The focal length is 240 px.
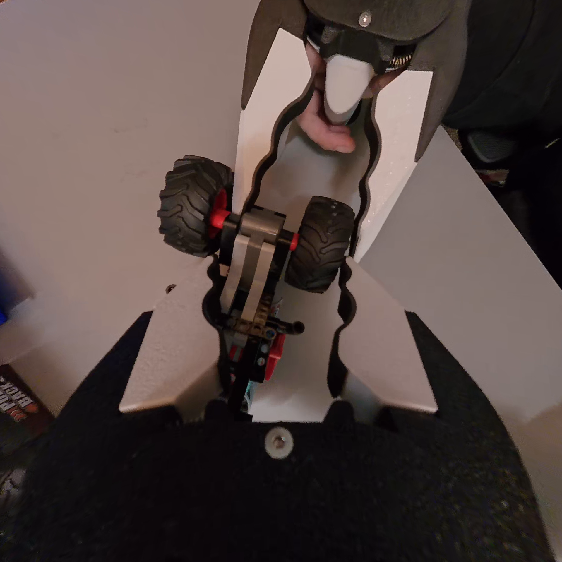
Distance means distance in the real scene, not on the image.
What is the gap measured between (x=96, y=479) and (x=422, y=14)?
0.201 metres

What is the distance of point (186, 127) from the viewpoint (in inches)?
8.50

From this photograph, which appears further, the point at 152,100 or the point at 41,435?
the point at 152,100

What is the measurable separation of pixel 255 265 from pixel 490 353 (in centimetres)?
25.1

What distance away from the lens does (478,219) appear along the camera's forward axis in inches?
9.26

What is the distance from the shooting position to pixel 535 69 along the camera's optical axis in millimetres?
206

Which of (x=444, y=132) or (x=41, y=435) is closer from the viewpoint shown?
(x=41, y=435)

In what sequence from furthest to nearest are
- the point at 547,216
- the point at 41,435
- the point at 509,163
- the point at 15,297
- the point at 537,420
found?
the point at 509,163, the point at 547,216, the point at 537,420, the point at 15,297, the point at 41,435

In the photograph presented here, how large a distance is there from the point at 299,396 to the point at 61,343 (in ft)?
0.685

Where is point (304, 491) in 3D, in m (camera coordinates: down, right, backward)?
(0.039, 0.004, -0.043)

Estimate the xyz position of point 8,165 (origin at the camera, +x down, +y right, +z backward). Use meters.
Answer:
(-0.099, -0.233, -0.202)

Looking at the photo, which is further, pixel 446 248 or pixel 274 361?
pixel 446 248

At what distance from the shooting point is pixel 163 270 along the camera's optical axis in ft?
0.685

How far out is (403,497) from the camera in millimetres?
43

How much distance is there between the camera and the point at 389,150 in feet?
0.408

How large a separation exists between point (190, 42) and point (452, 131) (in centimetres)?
31.4

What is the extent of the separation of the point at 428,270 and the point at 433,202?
6.8cm

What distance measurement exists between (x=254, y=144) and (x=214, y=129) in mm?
119

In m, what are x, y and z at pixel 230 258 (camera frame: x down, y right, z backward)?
(-0.013, -0.031, -0.144)

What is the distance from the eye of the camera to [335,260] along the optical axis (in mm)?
123

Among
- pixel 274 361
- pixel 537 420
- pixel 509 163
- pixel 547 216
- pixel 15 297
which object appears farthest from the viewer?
pixel 509 163

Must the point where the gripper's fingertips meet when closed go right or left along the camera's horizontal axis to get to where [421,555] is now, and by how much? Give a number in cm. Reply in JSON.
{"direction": "right", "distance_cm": 2.2}

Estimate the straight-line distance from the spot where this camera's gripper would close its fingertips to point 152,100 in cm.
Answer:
19.9

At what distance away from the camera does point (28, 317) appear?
19.8cm

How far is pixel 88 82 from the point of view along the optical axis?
0.690ft

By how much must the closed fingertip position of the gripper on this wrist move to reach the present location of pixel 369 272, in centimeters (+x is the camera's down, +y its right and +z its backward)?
(0.7, 8.4, -7.2)

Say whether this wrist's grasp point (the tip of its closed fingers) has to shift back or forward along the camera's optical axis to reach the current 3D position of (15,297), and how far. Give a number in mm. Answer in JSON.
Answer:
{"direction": "forward", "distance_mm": 45}
